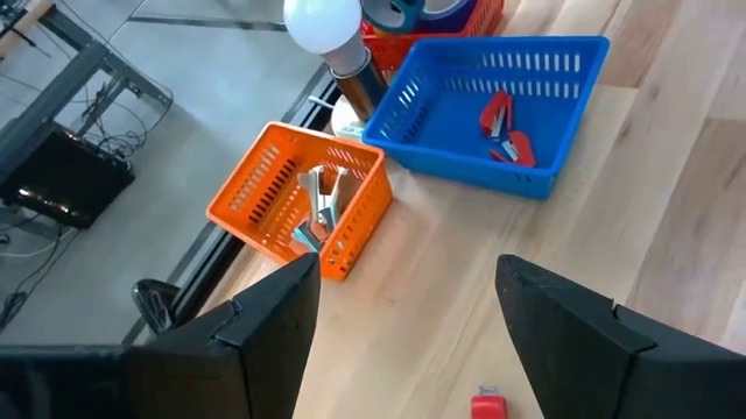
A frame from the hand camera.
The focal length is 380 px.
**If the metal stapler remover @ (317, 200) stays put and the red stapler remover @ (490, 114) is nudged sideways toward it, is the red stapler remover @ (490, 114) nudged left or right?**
Left

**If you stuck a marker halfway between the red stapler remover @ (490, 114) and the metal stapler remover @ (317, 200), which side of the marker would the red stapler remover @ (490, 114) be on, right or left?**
Right

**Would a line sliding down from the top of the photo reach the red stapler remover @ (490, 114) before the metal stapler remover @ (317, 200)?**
Yes

